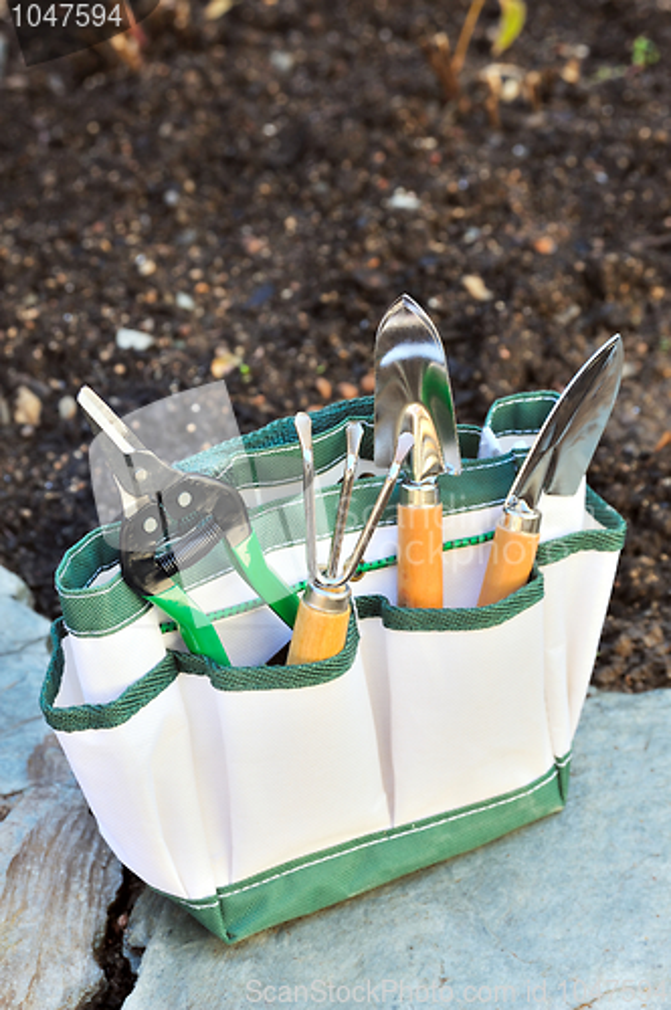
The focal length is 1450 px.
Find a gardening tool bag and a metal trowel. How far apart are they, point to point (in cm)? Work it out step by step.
Gardening tool bag: pixel (346, 720), depth ≈ 73.5 cm
Metal trowel: pixel (431, 449), depth ≈ 73.2 cm
Gap across the image ≈ 14.4 cm
Depth gap = 73.5 - 73.2 = 0.3 cm
Distance = √(gap across the image² + depth gap²) = √(14.4² + 0.3²) = 14.4 cm
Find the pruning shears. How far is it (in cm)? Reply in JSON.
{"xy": [178, 530], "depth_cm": 70.5}
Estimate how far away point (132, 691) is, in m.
0.704
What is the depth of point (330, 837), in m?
0.765
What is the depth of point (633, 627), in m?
0.979
